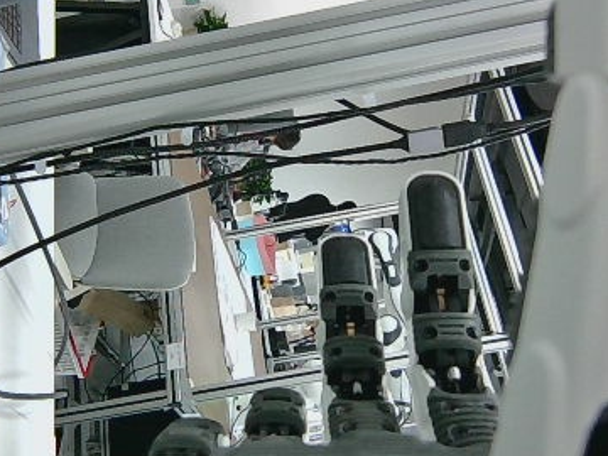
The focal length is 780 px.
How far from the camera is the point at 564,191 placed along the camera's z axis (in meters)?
0.08

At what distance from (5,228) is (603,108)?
0.88 metres

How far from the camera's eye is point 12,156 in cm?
54.2

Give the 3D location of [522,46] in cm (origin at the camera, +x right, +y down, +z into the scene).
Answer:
(14.8, -12.3, 53.6)

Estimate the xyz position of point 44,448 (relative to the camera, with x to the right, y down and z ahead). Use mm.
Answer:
(-382, 325, 1140)

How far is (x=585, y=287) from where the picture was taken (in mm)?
74

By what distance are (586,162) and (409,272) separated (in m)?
0.15

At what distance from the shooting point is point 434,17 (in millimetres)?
532

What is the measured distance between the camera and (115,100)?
21.09 inches

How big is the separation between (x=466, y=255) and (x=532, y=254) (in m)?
0.15

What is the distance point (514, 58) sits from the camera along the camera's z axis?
0.54 metres

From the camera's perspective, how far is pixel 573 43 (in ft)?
0.27

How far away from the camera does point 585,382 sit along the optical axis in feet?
0.24

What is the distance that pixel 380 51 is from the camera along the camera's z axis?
1.743 ft

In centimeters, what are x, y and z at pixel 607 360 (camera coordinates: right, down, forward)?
(2.7, 1.2, 7.2)

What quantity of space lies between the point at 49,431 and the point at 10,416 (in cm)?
16.0

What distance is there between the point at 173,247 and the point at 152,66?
1453 millimetres

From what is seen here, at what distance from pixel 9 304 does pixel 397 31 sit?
2.516ft
